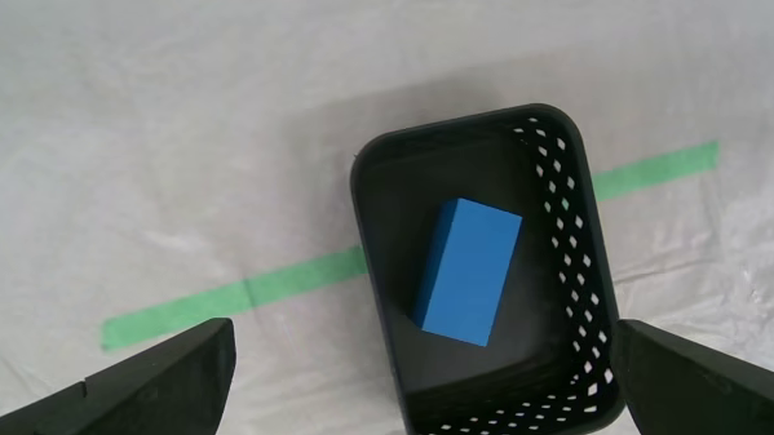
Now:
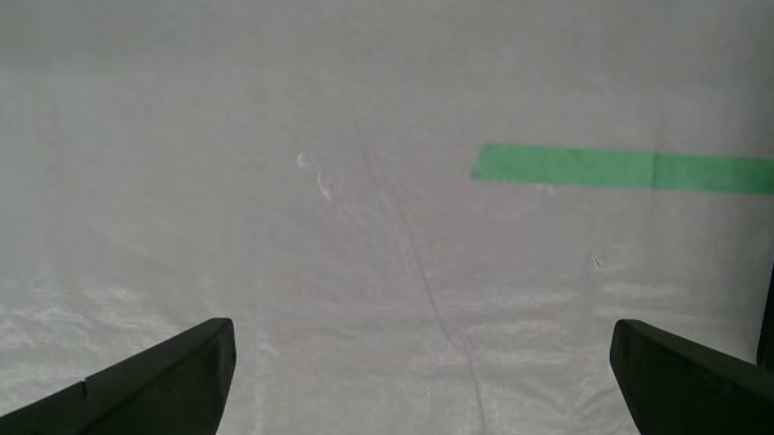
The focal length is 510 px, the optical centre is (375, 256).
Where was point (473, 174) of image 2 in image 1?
[104, 347]
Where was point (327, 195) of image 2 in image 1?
out of view
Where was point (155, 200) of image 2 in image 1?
out of view
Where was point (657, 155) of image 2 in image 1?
[248, 280]
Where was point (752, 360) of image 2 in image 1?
[397, 407]
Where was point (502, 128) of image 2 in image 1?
[112, 304]
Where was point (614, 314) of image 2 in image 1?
[265, 412]
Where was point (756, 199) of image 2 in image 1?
[345, 284]
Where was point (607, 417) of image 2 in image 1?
out of view
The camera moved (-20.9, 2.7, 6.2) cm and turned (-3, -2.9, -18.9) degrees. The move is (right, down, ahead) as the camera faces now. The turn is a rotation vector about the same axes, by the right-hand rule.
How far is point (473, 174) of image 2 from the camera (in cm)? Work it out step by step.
Match in image 1: (104, 347)
Lens distortion: small
Without the rotation = (104, 347) rotated by (3, 2.9, 18.9) degrees = (127, 233)
Parallax in x = 127 − 473 = -346 px
Pixels from centre = 127 − 375 = -248 px
Depth = (focal length × move right − pixels from centre × move ahead) / parallax = (510 × (-20.9) − (-248) × 6.2) / (-346) = (-10659 − (-1537.6)) / (-346) = -9121.4 / (-346) = 26.4 cm
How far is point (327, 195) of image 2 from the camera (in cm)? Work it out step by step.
Match in image 1: out of view, so can't triangulate
Depth ≈ 25.7 cm
